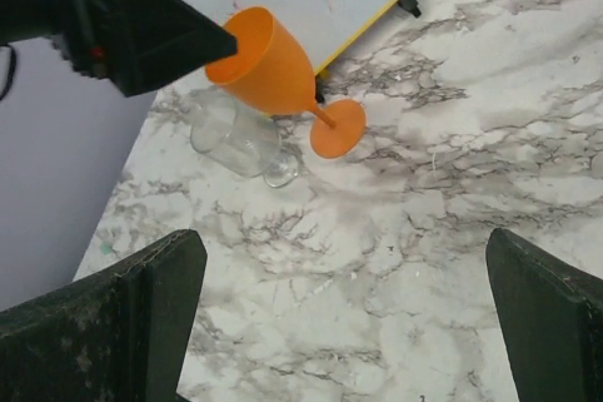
Input: Between the marble at column 562, row 103 and the orange goblet at column 270, row 74, which would max() with key set to pixel x return, the orange goblet at column 270, row 74 or the marble at column 562, row 103?
Output: the marble
Input: Which sideways error, right or left from the camera's view, does the orange goblet at column 270, row 74 have when the gripper is the reference?
Output: left
